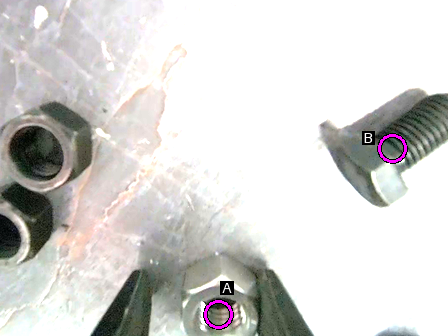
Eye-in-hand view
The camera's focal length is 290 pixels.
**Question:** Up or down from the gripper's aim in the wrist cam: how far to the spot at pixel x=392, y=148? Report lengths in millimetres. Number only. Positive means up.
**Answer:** +50

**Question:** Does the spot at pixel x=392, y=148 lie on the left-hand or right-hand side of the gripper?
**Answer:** right

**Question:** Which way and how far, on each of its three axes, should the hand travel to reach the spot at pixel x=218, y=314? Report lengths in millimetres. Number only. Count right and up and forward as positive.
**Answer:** +6, -2, -6

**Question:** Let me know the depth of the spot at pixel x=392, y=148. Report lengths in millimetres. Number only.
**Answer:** 73

